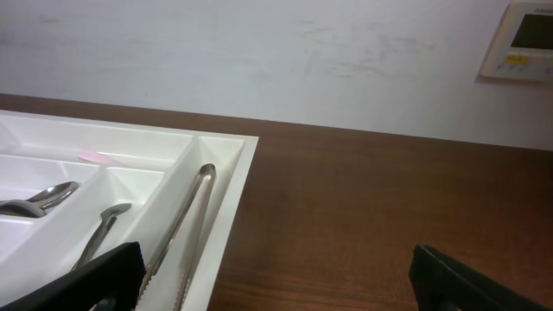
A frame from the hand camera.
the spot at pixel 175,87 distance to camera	61.1 centimeters
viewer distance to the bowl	not found
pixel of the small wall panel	527,31
